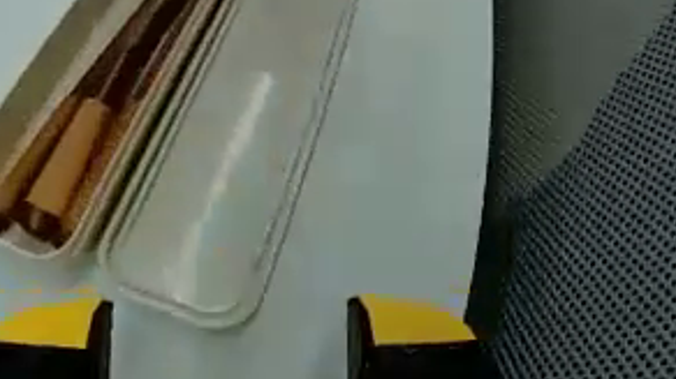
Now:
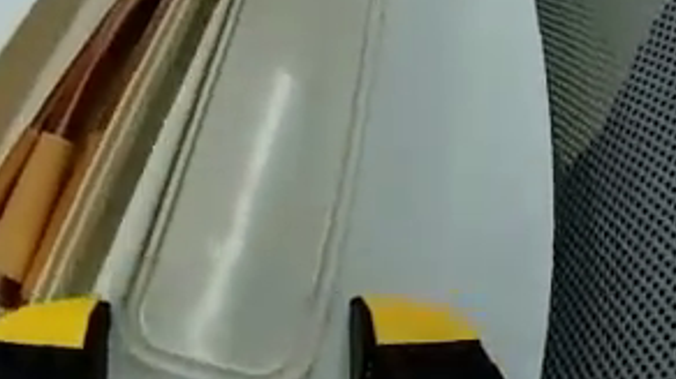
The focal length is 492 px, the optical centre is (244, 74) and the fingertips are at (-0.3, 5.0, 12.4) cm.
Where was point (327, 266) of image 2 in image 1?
[276, 233]
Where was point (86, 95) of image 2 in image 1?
[123, 71]
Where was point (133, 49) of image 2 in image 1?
[164, 37]
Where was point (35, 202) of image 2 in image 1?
[76, 154]
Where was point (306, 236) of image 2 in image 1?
[262, 209]
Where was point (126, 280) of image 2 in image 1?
[112, 233]
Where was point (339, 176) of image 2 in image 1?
[293, 164]
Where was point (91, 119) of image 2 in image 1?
[128, 89]
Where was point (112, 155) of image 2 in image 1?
[142, 125]
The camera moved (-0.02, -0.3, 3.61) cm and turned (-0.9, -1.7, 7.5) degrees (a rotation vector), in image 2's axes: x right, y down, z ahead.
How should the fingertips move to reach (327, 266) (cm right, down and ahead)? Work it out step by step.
Same point in image 1: (276, 233)
Lens distortion: too large to triangulate
Depth ≈ 13.1 cm
Right of the camera ≈ 2.4 cm
Down from the camera ≈ 5.5 cm
Offset = (right, down, depth) - fingertips = (2.4, 5.5, 13.1) - (-0.3, 5.0, 12.4) = (2.7, 0.5, 0.7) cm
If I closed now, would that point be between the fingertips? maybe
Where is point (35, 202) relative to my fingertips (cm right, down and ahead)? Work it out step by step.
Same point in image 1: (76, 154)
Lens distortion: too large to triangulate
Depth ≈ 13.4 cm
Right of the camera ≈ -6.2 cm
Down from the camera ≈ 3.8 cm
Offset = (right, down, depth) - fingertips = (-6.2, 3.8, 13.4) - (-0.3, 5.0, 12.4) = (-5.9, -1.2, 1.0) cm
If I closed now, would that point be between the fingertips? no
